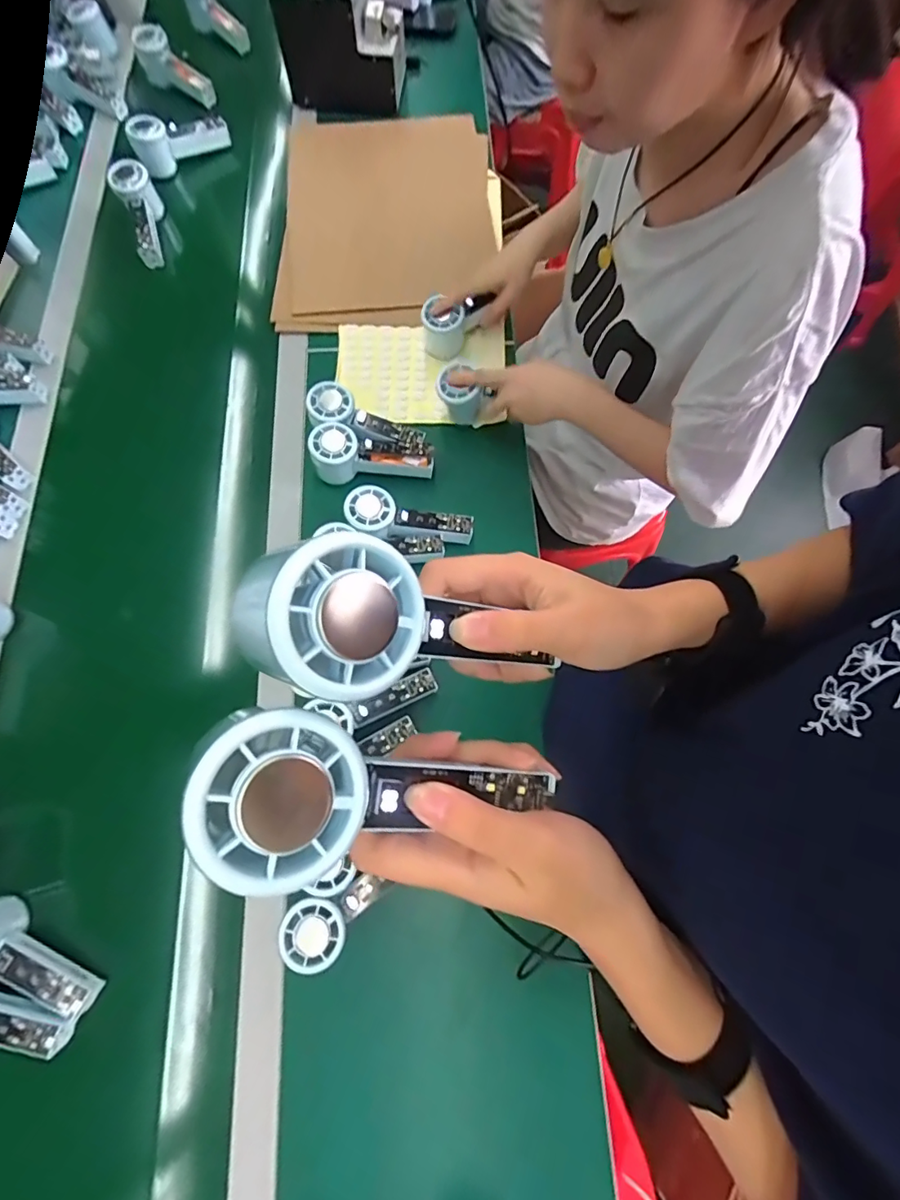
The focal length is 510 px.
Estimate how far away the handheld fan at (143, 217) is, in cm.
76.3
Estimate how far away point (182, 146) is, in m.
0.785
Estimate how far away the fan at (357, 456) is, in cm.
63.3
